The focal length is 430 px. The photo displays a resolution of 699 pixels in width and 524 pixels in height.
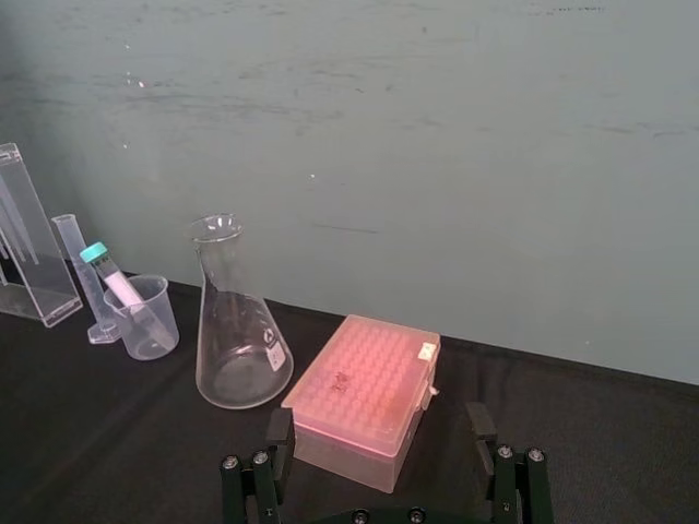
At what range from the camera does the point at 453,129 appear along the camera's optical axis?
1.908 ft

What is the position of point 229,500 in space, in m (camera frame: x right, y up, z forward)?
(-0.039, -0.073, 0.135)

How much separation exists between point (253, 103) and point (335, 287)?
0.34 meters

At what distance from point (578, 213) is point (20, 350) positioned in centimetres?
67.2

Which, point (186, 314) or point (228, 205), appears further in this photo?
point (228, 205)

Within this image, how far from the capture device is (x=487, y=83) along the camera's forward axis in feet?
1.77

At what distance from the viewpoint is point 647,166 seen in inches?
20.27

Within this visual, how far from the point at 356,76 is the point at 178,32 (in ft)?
1.00

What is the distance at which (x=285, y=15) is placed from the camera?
59.5cm

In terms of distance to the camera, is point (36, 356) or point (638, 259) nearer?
point (36, 356)

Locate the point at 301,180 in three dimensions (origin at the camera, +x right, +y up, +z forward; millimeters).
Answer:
(-85, 146, 711)

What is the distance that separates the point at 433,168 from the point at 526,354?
1.035 ft

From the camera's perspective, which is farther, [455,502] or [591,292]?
[591,292]

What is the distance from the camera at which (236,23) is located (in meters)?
0.63

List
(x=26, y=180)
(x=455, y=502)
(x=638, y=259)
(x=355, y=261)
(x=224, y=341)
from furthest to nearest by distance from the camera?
(x=355, y=261) > (x=638, y=259) > (x=26, y=180) > (x=224, y=341) > (x=455, y=502)

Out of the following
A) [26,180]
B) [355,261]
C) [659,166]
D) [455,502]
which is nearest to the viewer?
[455,502]

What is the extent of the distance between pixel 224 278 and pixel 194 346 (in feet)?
0.48

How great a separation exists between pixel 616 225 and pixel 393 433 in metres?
0.46

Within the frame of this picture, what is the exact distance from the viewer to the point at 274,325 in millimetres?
362

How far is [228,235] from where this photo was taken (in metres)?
0.31

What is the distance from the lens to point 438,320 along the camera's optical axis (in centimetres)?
73.8

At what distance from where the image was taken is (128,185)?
2.852 feet

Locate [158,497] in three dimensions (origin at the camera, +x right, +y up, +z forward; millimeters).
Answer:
(-135, -158, 295)
